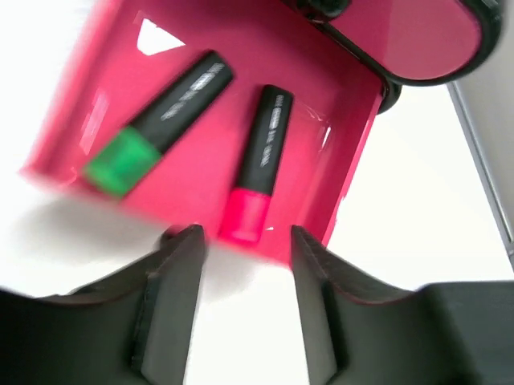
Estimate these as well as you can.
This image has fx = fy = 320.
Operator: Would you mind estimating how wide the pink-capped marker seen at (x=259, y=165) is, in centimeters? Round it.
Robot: about 2 centimeters
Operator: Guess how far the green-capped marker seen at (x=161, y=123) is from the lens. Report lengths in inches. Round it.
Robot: about 7 inches
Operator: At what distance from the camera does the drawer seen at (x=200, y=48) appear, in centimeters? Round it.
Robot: about 20 centimeters
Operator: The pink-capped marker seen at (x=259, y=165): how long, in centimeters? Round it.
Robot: about 11 centimeters
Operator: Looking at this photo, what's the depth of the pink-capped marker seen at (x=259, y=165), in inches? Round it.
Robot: about 8 inches
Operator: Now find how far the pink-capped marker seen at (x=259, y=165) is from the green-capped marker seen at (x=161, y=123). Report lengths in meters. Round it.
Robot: about 0.07 meters
